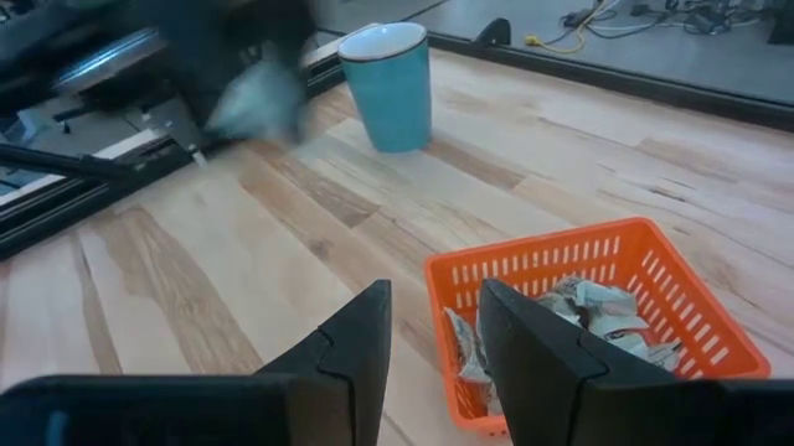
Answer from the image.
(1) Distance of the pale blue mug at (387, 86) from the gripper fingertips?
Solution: 0.346 m
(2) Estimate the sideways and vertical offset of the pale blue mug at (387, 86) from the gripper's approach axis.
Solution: 0.022 m left and 0.045 m up
